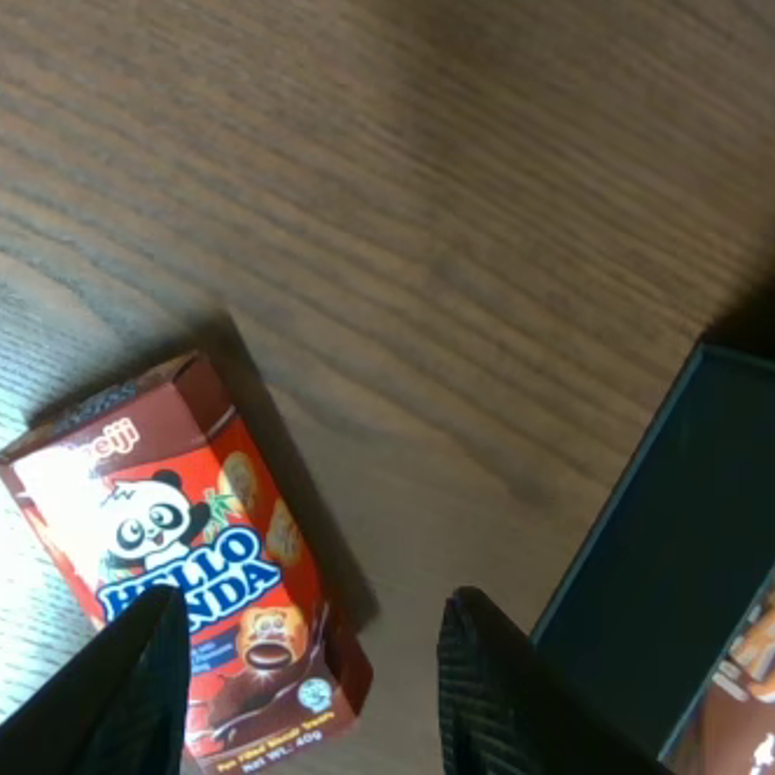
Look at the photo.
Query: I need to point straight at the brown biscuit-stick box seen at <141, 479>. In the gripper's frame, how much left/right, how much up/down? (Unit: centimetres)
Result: Left by 5.2 centimeters; down by 6.8 centimeters
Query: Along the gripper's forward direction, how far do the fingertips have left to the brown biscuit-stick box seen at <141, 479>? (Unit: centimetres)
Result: Around 12.7 centimeters
